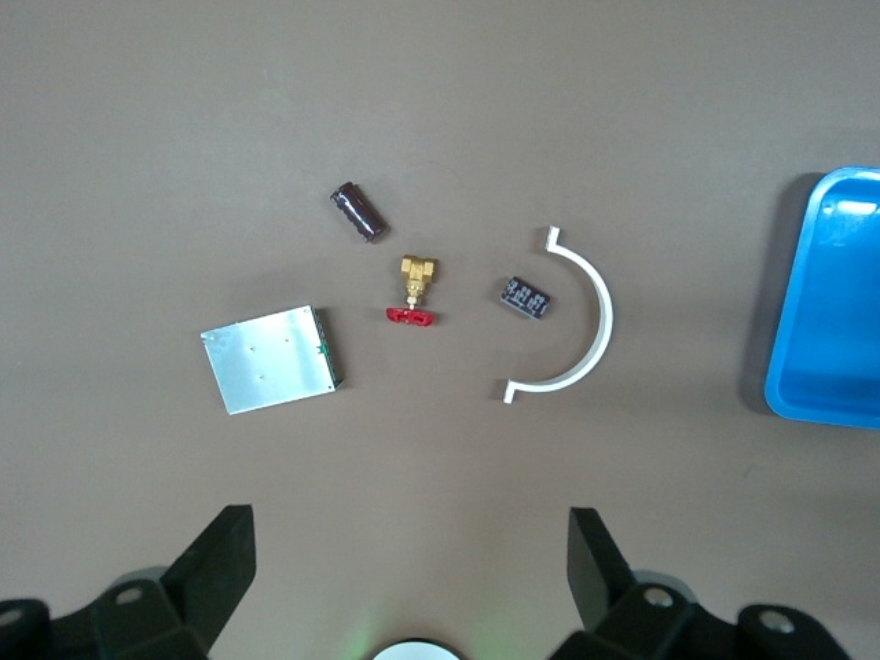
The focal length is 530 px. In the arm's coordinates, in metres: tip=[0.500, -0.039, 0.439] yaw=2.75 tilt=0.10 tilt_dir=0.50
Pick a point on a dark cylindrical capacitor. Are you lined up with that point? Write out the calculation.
Dark cylindrical capacitor: at (362, 213)
Spot straight below the gripper: (459, 326)
Gap right in the picture ~ -0.099 m
Gap up in the picture ~ 0.126 m
Picture right, in the arm's axes = (cos(yaw), sin(yaw)) = (cos(2.75), sin(2.75)) = (-0.924, 0.382)
Picture up, in the arm's axes = (-sin(yaw), cos(yaw)) = (-0.382, -0.924)
Move = gap right * picture right + gap up * picture up = -0.099 * (-0.924, 0.382) + 0.126 * (-0.382, -0.924) = (0.043, -0.154) m
Target = tip + move = (0.500, -0.039) + (0.043, -0.154) = (0.543, -0.193) m
Distance to move = sqrt(0.043**2 + (-0.154)**2) = 0.160 m
Lined up (within 0.02 m)? 0.160 >= 0.02, so no
